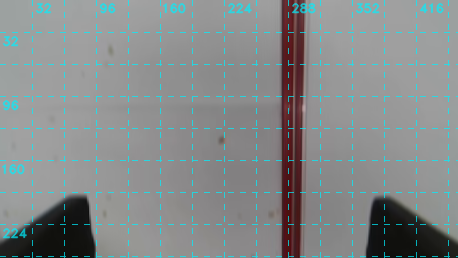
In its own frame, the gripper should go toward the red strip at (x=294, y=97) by 31 mm to the right and 12 mm up.
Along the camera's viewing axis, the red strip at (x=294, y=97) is 195 mm out.
